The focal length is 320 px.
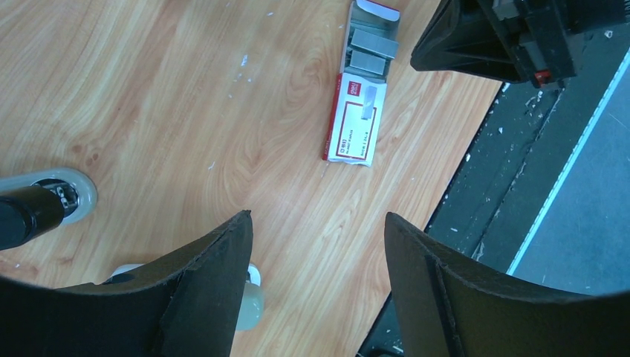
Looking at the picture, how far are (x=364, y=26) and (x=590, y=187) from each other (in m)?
0.321

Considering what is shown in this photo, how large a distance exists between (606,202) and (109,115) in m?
0.506

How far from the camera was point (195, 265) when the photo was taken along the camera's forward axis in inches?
3.30

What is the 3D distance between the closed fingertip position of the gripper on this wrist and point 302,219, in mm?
119

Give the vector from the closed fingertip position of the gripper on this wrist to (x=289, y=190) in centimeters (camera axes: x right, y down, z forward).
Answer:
(-2.4, -1.0, 10.9)

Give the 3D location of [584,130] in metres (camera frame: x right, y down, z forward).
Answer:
(0.280, -0.054, 0.337)

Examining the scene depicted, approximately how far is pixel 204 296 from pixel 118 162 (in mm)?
175

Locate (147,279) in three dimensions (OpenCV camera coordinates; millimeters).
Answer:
(-39, 22, 72)

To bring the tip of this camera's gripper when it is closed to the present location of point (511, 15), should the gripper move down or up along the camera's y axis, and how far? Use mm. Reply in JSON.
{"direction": "up", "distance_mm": 80}

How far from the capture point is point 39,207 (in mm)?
164

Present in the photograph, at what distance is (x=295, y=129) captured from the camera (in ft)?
0.821

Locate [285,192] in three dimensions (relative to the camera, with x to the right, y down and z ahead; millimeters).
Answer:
(-28, 9, 258)

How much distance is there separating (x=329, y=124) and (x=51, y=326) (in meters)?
0.229

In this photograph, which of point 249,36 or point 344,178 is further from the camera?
point 344,178

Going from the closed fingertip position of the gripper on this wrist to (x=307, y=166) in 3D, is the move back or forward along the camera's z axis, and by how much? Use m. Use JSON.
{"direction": "forward", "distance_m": 0.110}

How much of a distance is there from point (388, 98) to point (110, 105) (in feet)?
0.671

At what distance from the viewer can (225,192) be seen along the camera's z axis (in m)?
0.243

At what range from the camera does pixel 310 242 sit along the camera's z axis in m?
0.273

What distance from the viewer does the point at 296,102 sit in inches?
9.69

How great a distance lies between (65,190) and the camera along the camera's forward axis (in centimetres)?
20.0

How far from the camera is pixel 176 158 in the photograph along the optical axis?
0.228 meters

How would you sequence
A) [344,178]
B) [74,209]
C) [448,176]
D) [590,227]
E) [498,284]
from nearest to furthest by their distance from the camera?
1. [498,284]
2. [74,209]
3. [344,178]
4. [448,176]
5. [590,227]

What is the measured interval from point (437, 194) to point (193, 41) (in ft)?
0.786

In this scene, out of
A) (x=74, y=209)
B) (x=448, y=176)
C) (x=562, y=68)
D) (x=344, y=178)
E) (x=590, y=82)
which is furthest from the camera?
(x=590, y=82)

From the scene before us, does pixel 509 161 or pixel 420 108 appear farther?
pixel 509 161

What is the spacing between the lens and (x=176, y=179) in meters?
0.231
